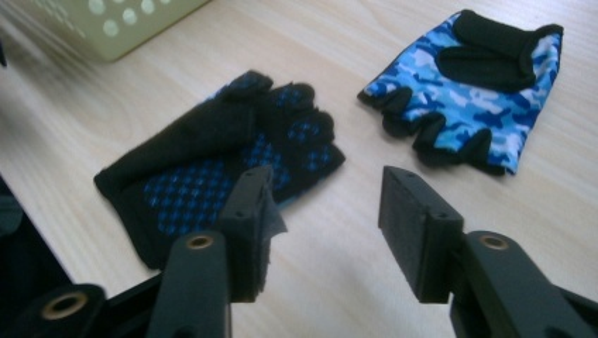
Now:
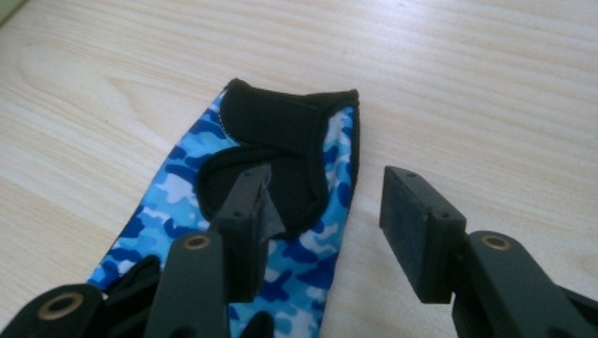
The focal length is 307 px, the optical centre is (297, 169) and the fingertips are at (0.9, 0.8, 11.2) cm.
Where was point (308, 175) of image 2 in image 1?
[521, 66]
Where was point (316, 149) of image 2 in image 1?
[527, 55]
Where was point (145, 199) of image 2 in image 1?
[399, 59]
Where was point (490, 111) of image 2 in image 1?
out of view
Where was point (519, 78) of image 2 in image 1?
out of view
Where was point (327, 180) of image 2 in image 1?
[534, 73]
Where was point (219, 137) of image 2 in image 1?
[451, 38]
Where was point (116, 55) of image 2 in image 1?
out of view
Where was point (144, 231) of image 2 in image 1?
[400, 75]
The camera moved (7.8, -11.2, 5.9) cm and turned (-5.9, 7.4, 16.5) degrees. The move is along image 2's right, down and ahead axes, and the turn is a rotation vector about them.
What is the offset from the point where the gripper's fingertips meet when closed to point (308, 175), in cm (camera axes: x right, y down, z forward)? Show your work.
In image 1: (521, 66)
Lens distortion: small
Corrected for the turn = (521, 66) rotated by (5.9, -7.4, -16.5) degrees = (434, -14)
Disparity in y = -14 - 175 = -189 px
Pixels from centre = -14 - 169 = -183 px
Depth = (focal length * move down - pixels from centre * move ahead) / disparity = (307 * (-11.2) - (-183) * 5.9) / (-189) = (-3438.4 - (-1079.7)) / (-189) = -2358.7 / (-189) = 12.5 cm
Right of the camera = (x - centre x) * depth / focal length = (308 - 297) * 12.5 / 307 = 0.4 cm
Down from the camera = (y - centre y) * depth / focal length = (175 - 169) * 12.5 / 307 = 0.2 cm
From the fingertips = (right, down, depth) - fingertips = (0.4, 0.2, 12.5) - (0.9, 0.8, 11.2) = (-0.5, -0.6, 1.3) cm
Between the fingers? maybe
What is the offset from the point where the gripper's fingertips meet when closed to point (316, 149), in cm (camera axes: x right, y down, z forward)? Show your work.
In image 1: (527, 55)
Lens distortion: small
Corrected for the turn = (527, 55) rotated by (5.9, -7.4, -16.5) degrees = (437, -27)
Disparity in y = -27 - 149 = -176 px
Pixels from centre = -27 - 169 = -196 px
Depth = (focal length * move down - pixels from centre * move ahead) / disparity = (307 * (-11.2) - (-196) * 5.9) / (-176) = (-3438.4 - (-1156.4)) / (-176) = -2282 / (-176) = 13.0 cm
Right of the camera = (x - centre x) * depth / focal length = (316 - 297) * 13.0 / 307 = 0.8 cm
Down from the camera = (y - centre y) * depth / focal length = (149 - 169) * 13.0 / 307 = -0.8 cm
From the fingertips = (right, down, depth) - fingertips = (0.8, -0.8, 13.0) - (0.9, 0.8, 11.2) = (-0.1, -1.6, 1.8) cm
Between the fingers? no
